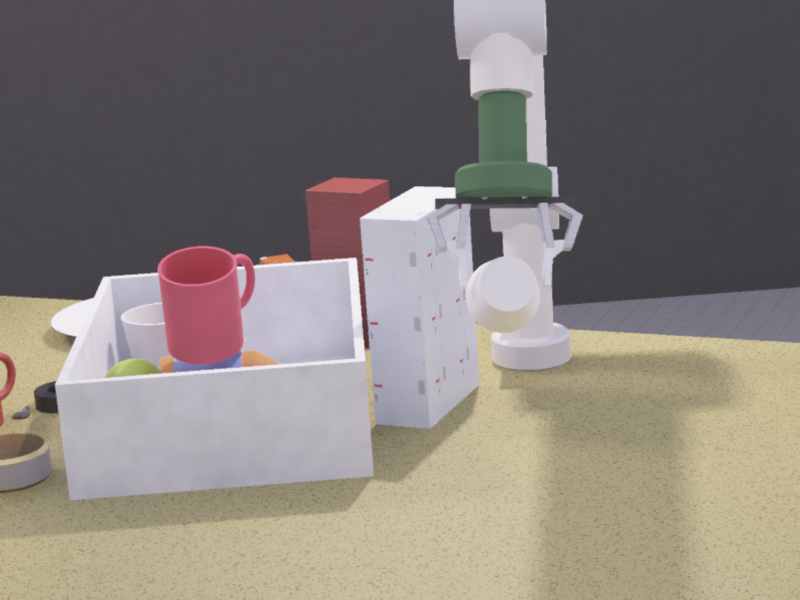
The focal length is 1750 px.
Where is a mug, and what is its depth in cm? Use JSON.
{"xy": [204, 306], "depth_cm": 181.2}
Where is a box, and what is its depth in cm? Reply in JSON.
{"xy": [416, 312], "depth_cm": 181.2}
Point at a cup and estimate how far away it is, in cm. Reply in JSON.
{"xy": [503, 295], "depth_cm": 144.3}
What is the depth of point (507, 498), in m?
1.651
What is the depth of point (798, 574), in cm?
145.3
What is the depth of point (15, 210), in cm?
461.0
